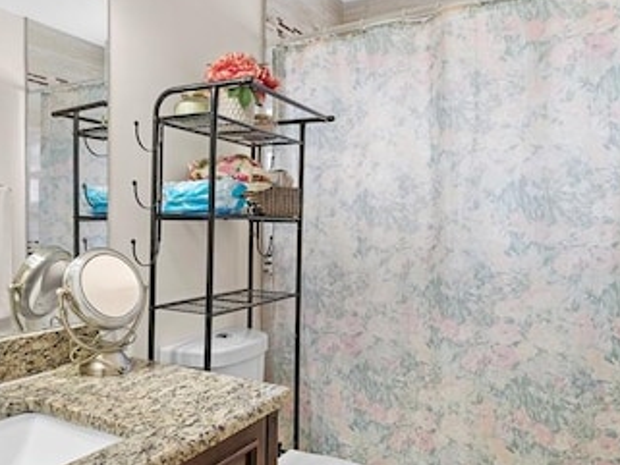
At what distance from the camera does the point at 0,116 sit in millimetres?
1193

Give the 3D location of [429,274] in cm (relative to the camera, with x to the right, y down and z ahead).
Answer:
(41, 15, 210)

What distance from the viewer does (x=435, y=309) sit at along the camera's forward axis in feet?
6.84

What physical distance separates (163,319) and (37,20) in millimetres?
973

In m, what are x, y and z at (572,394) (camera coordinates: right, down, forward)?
(0.80, 0.51, 1.92)

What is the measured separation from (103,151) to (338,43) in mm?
1128

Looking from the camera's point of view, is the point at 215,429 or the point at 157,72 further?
the point at 157,72

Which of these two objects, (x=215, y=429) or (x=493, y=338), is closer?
(x=215, y=429)

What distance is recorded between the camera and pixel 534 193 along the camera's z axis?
1.97 meters

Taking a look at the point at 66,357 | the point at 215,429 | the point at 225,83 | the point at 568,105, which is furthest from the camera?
the point at 568,105

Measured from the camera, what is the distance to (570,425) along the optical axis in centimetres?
193

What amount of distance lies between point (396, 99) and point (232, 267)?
89cm

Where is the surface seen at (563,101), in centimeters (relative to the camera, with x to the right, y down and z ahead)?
(78, -42, 195)

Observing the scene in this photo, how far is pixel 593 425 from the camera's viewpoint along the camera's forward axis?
6.23ft

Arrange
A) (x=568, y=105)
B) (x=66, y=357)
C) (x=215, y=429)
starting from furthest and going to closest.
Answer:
1. (x=568, y=105)
2. (x=66, y=357)
3. (x=215, y=429)

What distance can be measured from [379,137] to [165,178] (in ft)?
2.78

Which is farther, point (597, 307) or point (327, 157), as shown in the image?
point (327, 157)

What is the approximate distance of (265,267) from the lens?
236 cm

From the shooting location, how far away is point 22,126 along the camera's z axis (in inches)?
49.1

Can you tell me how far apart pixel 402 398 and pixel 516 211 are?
78 cm

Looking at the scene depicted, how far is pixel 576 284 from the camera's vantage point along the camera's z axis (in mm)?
1919

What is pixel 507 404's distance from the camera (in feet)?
6.52

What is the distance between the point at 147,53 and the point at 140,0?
16 cm
